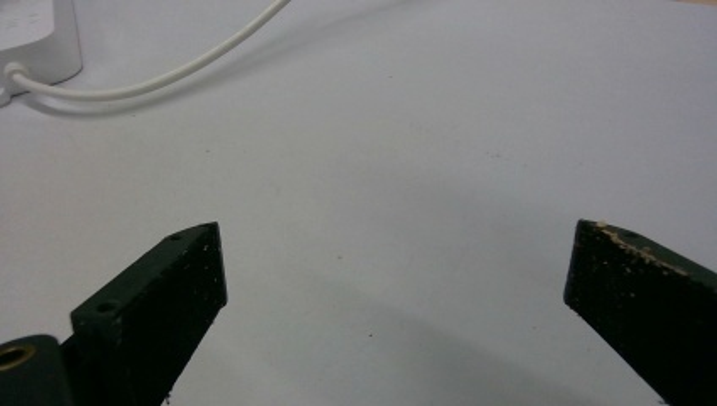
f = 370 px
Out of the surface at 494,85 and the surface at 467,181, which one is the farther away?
the surface at 494,85
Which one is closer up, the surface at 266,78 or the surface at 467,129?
the surface at 467,129
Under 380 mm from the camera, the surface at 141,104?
yes
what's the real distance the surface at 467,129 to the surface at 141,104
~209 mm
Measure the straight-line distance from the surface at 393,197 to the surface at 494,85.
~111 mm
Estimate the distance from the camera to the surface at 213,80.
~253 mm
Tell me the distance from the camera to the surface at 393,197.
~177 mm
